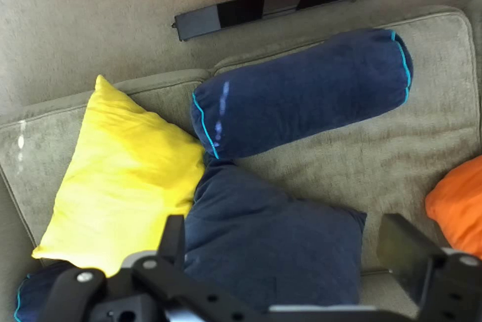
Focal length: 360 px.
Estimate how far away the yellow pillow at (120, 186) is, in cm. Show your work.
Physical size ≈ 28.7 cm
Endpoints: (68, 167), (188, 211)
Apparent size = sqrt((188 - 68)^2 + (211 - 167)^2) = 128 px
Distance = focal length * physical size / apparent size = 360 * 28.7 / 128 = 80.7 cm
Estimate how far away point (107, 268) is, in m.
0.777
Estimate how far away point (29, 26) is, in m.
1.255
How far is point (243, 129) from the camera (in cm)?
70.0
